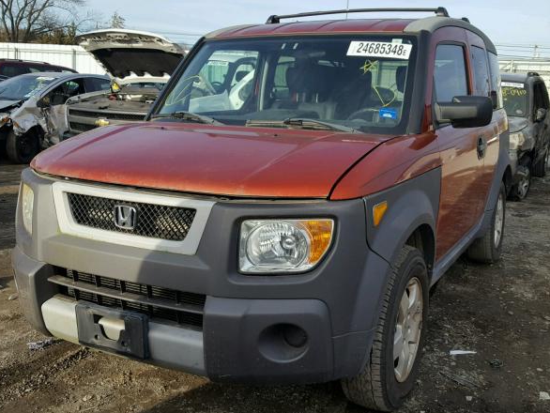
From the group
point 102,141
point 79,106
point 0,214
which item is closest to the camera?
point 102,141

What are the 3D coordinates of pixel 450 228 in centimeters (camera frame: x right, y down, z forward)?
(113, 14, 370)

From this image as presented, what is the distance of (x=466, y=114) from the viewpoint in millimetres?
3172

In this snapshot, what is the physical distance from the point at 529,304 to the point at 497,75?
2.16 meters

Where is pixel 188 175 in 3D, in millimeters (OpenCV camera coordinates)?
(-357, -125, 2367)

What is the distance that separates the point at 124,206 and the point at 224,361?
776 mm

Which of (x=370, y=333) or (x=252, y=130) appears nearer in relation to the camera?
(x=370, y=333)

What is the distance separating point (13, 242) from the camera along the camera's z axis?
5.62m

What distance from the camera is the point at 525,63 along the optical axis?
20.1 m

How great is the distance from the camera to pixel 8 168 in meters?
9.97

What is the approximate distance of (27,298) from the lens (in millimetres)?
2676

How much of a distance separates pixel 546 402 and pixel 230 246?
2.05m

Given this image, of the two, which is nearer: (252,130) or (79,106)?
(252,130)

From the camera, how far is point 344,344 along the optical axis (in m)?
2.34

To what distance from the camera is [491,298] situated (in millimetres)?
4667

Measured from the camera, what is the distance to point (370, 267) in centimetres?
237

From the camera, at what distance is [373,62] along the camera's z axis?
335 centimetres

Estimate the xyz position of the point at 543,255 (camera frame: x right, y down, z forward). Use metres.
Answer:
(2.80, 0.51, 5.99)

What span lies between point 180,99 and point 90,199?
141 cm

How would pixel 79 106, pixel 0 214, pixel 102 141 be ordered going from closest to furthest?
pixel 102 141 → pixel 0 214 → pixel 79 106

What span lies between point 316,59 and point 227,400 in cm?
203

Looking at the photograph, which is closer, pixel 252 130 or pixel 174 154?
pixel 174 154

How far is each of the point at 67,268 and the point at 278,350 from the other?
1037 millimetres
